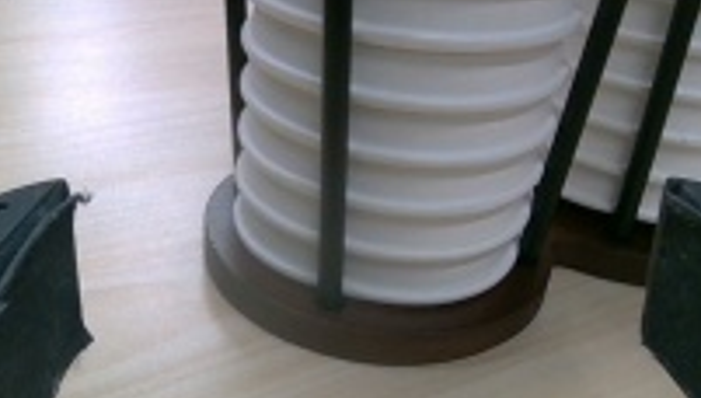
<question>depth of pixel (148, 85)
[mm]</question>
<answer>347 mm</answer>
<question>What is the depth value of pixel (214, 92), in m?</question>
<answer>0.350 m</answer>
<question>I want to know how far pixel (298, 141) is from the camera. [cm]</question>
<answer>18.8 cm</answer>
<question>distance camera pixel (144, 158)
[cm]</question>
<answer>28.5 cm</answer>
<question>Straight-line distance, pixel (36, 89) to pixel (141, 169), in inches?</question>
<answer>3.5 in</answer>
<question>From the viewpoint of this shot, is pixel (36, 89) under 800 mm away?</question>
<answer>Yes</answer>
